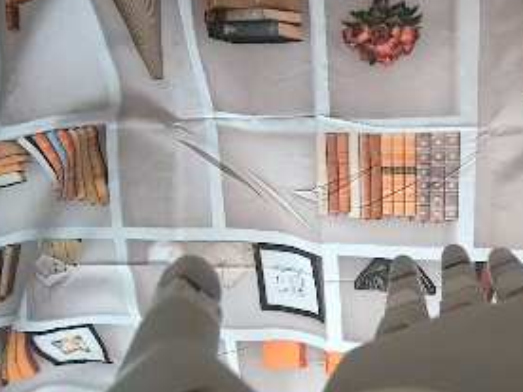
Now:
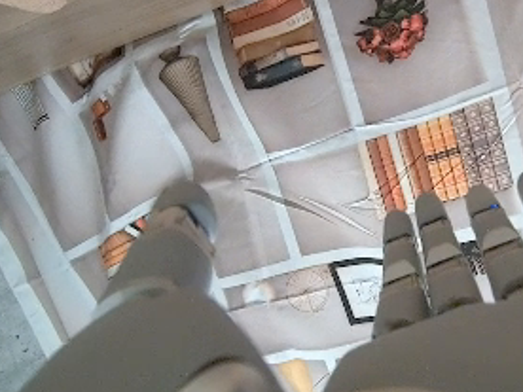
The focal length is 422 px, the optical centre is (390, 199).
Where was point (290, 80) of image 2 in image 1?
[261, 44]
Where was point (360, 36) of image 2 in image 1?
[348, 27]
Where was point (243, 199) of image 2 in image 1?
[174, 150]
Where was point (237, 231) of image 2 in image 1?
[158, 182]
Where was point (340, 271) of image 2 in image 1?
[263, 254]
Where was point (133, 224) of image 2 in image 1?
[29, 137]
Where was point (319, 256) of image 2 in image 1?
[245, 233]
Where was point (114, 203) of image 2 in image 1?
[11, 107]
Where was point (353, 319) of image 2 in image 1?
[266, 304]
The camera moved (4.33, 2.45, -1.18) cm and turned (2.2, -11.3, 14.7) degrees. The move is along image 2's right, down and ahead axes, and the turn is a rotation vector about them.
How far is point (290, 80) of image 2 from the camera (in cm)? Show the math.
Match in image 1: (261, 44)
Lens distortion: small, but non-square pixels can throw off triangulation
Depth by eye ~ 58.2 cm
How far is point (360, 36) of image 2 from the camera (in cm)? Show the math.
Match in image 1: (348, 27)
Lens distortion: small, but non-square pixels can throw off triangulation
Depth by eye ~ 54.3 cm
